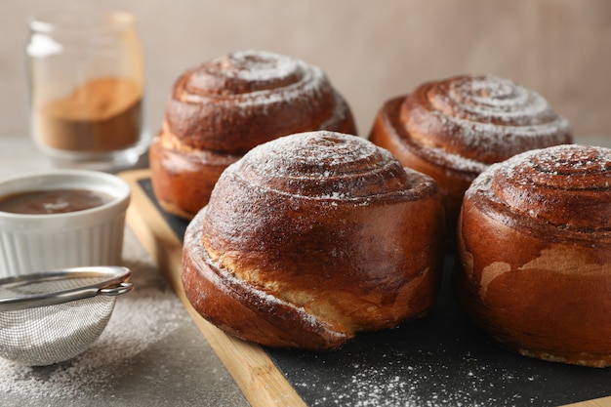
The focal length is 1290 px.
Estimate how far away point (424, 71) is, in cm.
94.7
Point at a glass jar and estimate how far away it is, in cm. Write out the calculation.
Pixel: (87, 90)
Edges: (75, 14), (99, 168)
Size in pixels = √((99 − 75)² + (168 − 14)²) = 156 px
True size ≈ 9.2 cm
Distance = focal length × true size / size in pixels = 1290 × 9.2 / 156 = 76.1 cm
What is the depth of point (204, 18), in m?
0.89
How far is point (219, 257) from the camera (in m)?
0.53
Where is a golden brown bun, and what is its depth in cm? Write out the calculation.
Pixel: (315, 244)
Edges: (183, 269), (442, 219)
Size in pixels = √((442 − 183)² + (269 − 219)²) = 264 px
True size ≈ 10.7 cm
Distance = focal length × true size / size in pixels = 1290 × 10.7 / 264 = 52.3 cm
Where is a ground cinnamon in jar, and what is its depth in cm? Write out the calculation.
Pixel: (93, 117)
Edges: (38, 132), (142, 104)
Size in pixels = √((142 − 38)² + (132 − 104)²) = 108 px
True size ≈ 6.3 cm
Distance = focal length × true size / size in pixels = 1290 × 6.3 / 108 = 75.2 cm
